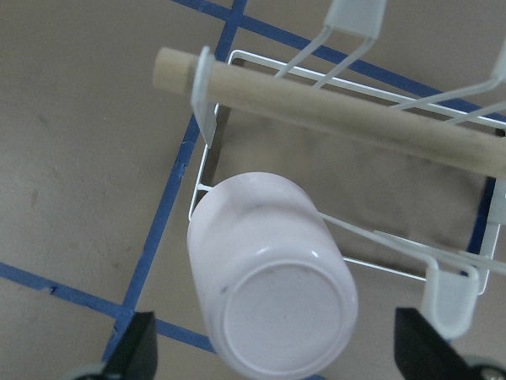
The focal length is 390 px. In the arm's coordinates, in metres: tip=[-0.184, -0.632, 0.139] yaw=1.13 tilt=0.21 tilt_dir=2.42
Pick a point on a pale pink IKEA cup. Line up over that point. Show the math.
Pale pink IKEA cup: pixel (271, 313)
Spot straight below the gripper: (272, 318)
Offset right in the image ≈ -0.003 m
Offset up in the image ≈ 0.007 m
Image right, in the arm's axes = (cos(yaw), sin(yaw)) = (cos(1.13), sin(1.13)) = (0.427, 0.904)
Image up, in the arm's axes = (-sin(yaw), cos(yaw)) = (-0.904, 0.427)
Move = offset right · image right + offset up · image up = -0.003 · (0.427, 0.904) + 0.007 · (-0.904, 0.427) = (-0.008, 0.000) m
New position = tip + move = (-0.184, -0.632) + (-0.008, 0.000) = (-0.192, -0.632) m
Length of the move = √((-0.008)² + 0.000²) = 0.008 m
Lined up to begin with (within 0.02 m)? 0.008 < 0.02, so yes
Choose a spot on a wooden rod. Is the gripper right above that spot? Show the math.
Wooden rod: pixel (351, 114)
Spot straight below the gripper: (272, 318)
Offset right in the image ≈ 0.022 m
Offset up in the image ≈ 0.073 m
Image right, in the arm's axes = (cos(yaw), sin(yaw)) = (cos(1.13), sin(1.13)) = (0.427, 0.904)
Image up, in the arm's axes = (-sin(yaw), cos(yaw)) = (-0.904, 0.427)
Move = offset right · image right + offset up · image up = 0.022 · (0.427, 0.904) + 0.073 · (-0.904, 0.427) = (-0.057, 0.051) m
New position = tip + move = (-0.184, -0.632) + (-0.057, 0.051) = (-0.241, -0.581) m
Length of the move = √((-0.057)² + 0.051²) = 0.076 m
Lined up (within 0.02 m)? 0.076 ≥ 0.02, so no
